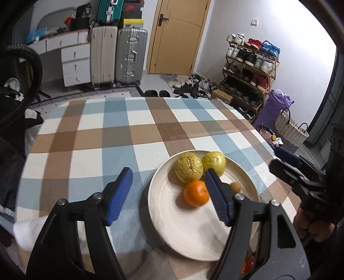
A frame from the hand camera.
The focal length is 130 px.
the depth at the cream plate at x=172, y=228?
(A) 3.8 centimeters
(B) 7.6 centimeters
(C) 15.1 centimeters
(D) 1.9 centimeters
C
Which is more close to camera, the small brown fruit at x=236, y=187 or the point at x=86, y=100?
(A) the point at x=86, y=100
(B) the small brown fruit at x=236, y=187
B
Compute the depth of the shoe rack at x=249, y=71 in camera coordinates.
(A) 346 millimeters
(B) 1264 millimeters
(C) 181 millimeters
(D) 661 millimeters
B
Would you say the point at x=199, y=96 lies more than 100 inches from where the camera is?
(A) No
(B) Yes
A
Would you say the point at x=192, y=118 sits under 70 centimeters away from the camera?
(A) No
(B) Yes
B
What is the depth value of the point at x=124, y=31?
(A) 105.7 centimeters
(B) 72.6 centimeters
A
